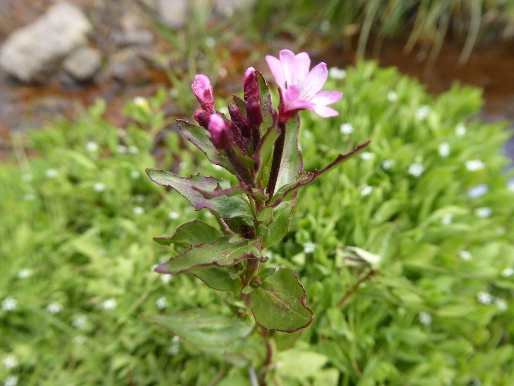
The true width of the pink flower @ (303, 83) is 0.021 m.
